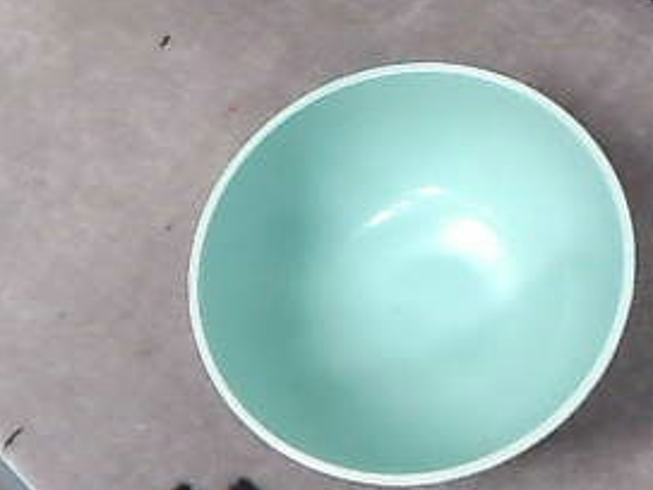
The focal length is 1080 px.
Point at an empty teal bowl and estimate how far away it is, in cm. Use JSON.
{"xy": [411, 270], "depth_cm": 34.6}
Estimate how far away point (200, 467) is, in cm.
35.3
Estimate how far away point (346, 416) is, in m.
0.32
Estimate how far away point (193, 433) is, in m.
0.36
